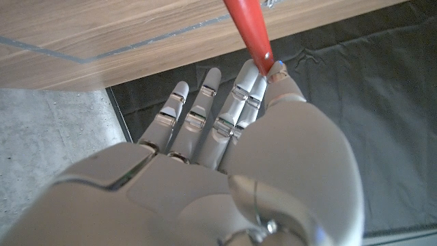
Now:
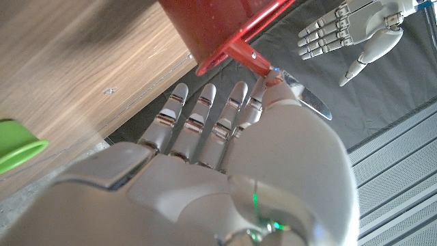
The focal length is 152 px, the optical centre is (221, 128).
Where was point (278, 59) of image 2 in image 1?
[344, 80]
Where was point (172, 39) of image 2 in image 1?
out of view
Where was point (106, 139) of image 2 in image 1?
[108, 90]
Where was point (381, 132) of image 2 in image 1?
out of view
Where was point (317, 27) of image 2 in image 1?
out of view
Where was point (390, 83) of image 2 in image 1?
out of view
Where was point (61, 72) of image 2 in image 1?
out of view
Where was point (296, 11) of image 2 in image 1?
[386, 33]
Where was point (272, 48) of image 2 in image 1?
[342, 65]
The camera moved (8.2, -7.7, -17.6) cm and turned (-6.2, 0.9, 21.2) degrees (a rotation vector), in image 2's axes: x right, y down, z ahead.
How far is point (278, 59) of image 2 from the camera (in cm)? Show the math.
Match in image 1: (344, 80)
Lens distortion: small, but non-square pixels can throw off triangulation
Depth by eye ≈ 72.5 cm
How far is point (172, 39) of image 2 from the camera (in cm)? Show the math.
Match in image 1: out of view, so can't triangulate
Depth by eye ≈ 26.3 cm
